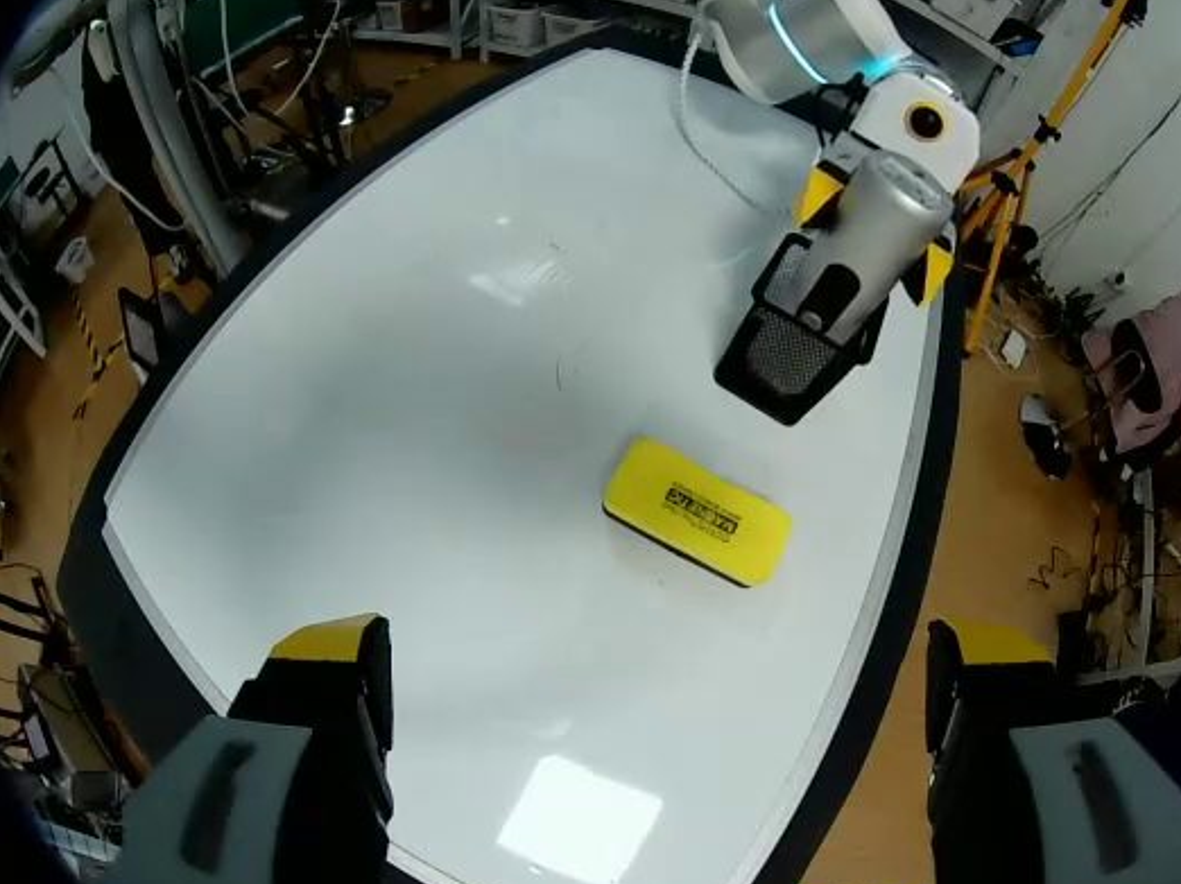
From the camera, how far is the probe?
around 18.3 centimetres
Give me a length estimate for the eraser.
around 11.1 centimetres
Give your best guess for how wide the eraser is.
around 5.0 centimetres
